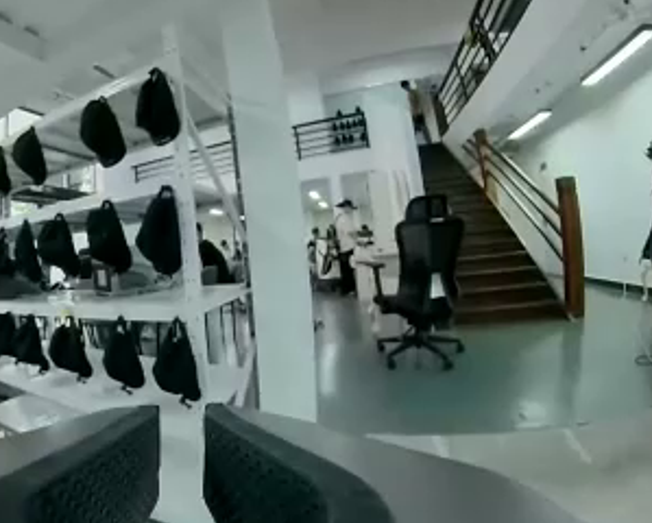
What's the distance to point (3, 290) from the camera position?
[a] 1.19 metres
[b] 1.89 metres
a
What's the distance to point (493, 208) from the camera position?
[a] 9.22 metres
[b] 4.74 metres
b
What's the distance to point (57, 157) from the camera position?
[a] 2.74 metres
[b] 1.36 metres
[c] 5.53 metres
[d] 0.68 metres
b
